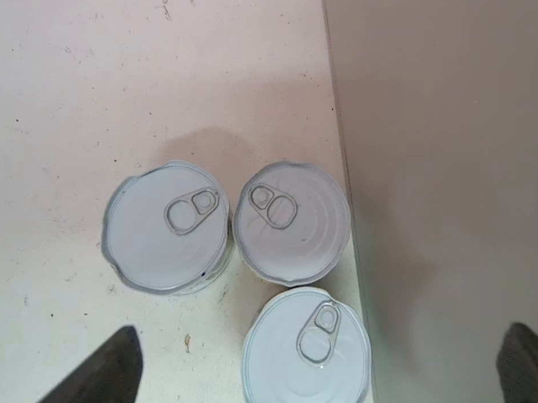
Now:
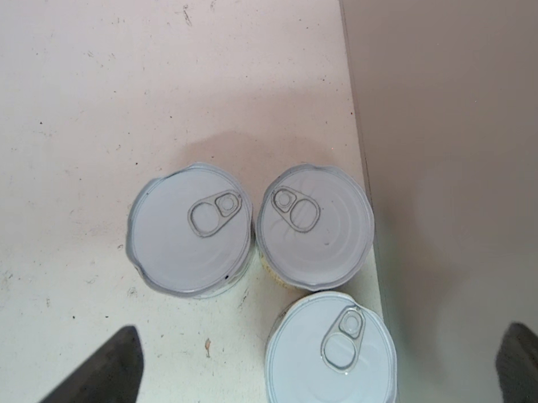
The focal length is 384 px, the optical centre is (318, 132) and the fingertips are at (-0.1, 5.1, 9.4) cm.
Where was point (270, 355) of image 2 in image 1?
[247, 350]
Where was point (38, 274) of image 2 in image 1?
[15, 272]
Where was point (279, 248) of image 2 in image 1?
[256, 245]
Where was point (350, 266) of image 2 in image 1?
[327, 262]
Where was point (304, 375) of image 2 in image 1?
[279, 369]
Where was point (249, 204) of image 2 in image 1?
[226, 201]
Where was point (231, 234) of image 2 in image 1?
[207, 231]
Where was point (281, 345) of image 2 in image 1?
[258, 340]
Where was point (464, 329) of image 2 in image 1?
[441, 324]
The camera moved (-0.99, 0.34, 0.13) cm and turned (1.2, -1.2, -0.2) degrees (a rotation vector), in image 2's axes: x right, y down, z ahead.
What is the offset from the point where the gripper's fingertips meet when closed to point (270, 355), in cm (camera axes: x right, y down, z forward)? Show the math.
In image 1: (247, 350)
Lens distortion: small, but non-square pixels can throw off triangulation
Depth ≈ 21.3 cm
Right of the camera ≈ -2.6 cm
Down from the camera ≈ 11.6 cm
Offset = (right, down, depth) − fingertips = (-2.6, 11.6, 21.3) − (-0.1, 5.1, 9.4) = (-2.5, 6.5, 11.9) cm
Would closing now pinch that exact spot? no
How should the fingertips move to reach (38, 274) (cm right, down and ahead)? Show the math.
In image 1: (15, 272)
Lens distortion: small
Corrected for the turn = (15, 272) rotated by (-1.2, 1.2, 0.2) degrees = (25, 278)
Disparity in x = 25 − 38 = -13 px
Pixels from centre = 25 − 318 = -293 px
Depth = (focal length × move right − pixels from centre × move ahead) / disparity = (384 × (-0.99) − (-293) × 0.13) / (-13) = (-380.16 − (-38.09)) / (-13) = -342.07 / (-13) = 26.3 cm
Right of the camera ≈ -19.3 cm
Down from the camera ≈ 9.1 cm
Offset = (right, down, depth) − fingertips = (-19.3, 9.1, 26.3) − (-0.1, 5.1, 9.4) = (-19.2, 4.0, 16.9) cm
Would closing now pinch that exact spot? no
